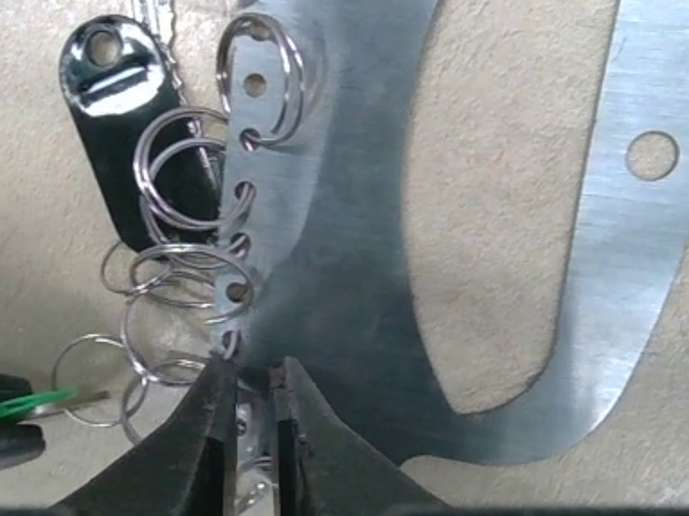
Which sits further from the lens, the surface at (81,344) or the surface at (648,213)? Return JSON.

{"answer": "surface at (81,344)"}

I'd like the distance from the camera to the surface at (520,132). Answer in mm. Return JSON.

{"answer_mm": 142}

In three-dimensional space, how far apart are the surface at (416,17) and the surface at (520,132)? Answer in mm. Return JSON.

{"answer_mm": 27}

For this image, is the camera closer to the surface at (144,394) or not, when compared with the surface at (416,17)? Return JSON.

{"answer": false}

Estimate the camera's range to the surface at (47,173). Answer in mm. Return JSON.

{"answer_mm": 159}

What's the camera depth reading for the surface at (502,306)? Answer in mm. Return JSON.

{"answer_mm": 148}

I need the actual distance from the surface at (648,213) to the surface at (144,394), not the on-screen one. Answer in mm. Return JSON.

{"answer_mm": 105}

